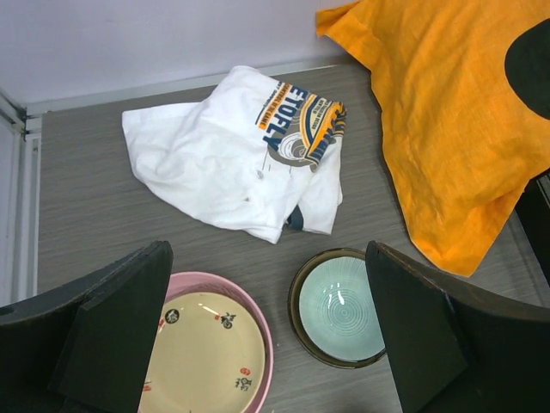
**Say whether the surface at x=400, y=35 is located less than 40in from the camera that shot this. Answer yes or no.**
yes

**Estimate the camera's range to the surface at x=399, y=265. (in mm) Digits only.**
114

